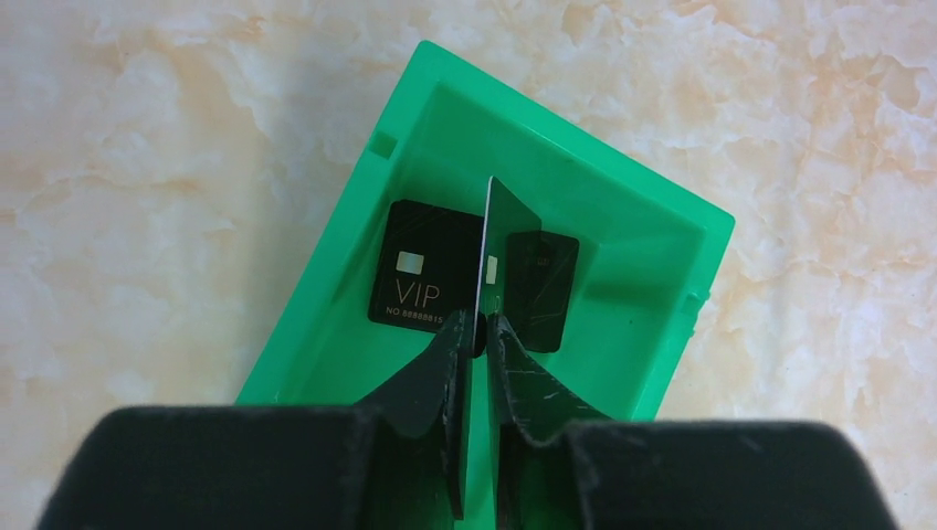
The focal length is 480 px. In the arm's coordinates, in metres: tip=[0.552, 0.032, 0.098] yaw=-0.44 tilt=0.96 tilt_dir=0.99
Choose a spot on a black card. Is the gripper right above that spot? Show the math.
Black card: pixel (431, 251)
Where the gripper would land: (476, 327)
Error right in the picture ≈ -0.008 m
Error up in the picture ≈ 0.029 m
Picture right, in the arm's axes = (cos(yaw), sin(yaw)) = (cos(-0.44), sin(-0.44)) = (0.905, -0.426)
Picture up, in the arm's axes = (-sin(yaw), cos(yaw)) = (0.426, 0.905)
Move = error right * picture right + error up * picture up = -0.008 * (0.905, -0.426) + 0.029 * (0.426, 0.905) = (0.005, 0.030) m
Goal = tip + move = (0.552, 0.032) + (0.005, 0.030) = (0.557, 0.062) m
Length of the move = sqrt(0.005^2 + 0.030^2) = 0.030 m
Lined up (within 0.02 m)? 0.030 >= 0.02, so no
